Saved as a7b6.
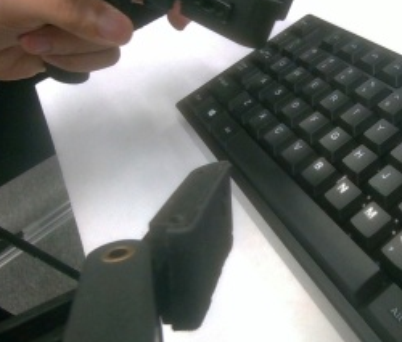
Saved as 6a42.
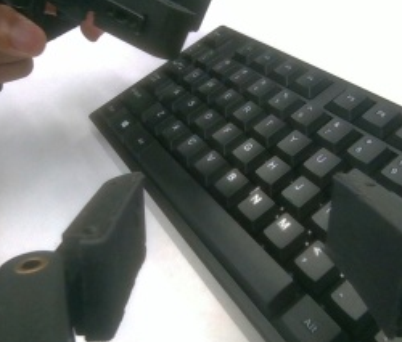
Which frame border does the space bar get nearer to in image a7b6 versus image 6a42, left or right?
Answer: Right.
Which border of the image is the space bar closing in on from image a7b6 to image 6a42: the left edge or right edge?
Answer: Left edge.
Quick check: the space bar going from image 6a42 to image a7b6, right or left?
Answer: Right.
